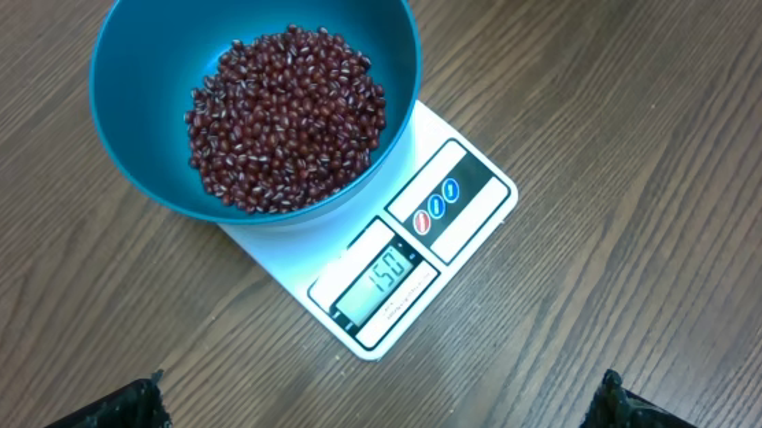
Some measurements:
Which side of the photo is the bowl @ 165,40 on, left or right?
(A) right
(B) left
B
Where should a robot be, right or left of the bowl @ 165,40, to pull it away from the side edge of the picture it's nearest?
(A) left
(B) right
B
